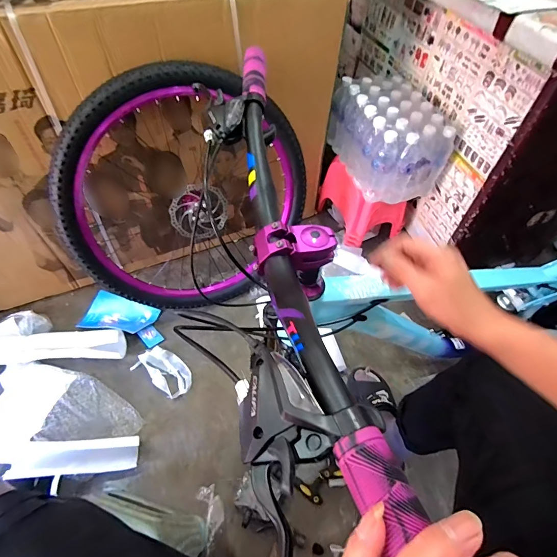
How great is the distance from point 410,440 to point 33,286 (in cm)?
112.4

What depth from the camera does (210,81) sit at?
2.595ft

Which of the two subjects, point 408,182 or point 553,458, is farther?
point 408,182

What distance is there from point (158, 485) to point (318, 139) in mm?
1070

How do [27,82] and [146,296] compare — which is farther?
[146,296]

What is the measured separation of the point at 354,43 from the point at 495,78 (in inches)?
28.66

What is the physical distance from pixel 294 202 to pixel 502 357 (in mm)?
779

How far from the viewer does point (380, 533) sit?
16.8 cm

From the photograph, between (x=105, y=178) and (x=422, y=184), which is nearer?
(x=105, y=178)

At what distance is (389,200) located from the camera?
109.7 centimetres

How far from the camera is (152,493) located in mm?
834

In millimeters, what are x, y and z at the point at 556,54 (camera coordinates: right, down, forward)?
(469, -378, 598)

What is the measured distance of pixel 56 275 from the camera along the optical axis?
1091 mm

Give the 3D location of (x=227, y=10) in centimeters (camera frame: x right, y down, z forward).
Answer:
(-10.8, -56.8, 76.6)

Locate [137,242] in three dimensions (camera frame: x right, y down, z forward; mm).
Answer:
(-444, -114, 1125)

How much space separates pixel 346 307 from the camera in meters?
0.490

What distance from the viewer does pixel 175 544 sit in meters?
0.626

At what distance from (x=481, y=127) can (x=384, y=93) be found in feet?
0.965

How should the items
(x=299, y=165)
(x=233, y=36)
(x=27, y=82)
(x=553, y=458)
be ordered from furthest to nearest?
(x=299, y=165), (x=233, y=36), (x=27, y=82), (x=553, y=458)

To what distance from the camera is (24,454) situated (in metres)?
0.803

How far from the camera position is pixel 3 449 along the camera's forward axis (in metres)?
0.816

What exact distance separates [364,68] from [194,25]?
833 mm

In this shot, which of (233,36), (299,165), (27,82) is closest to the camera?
(27,82)
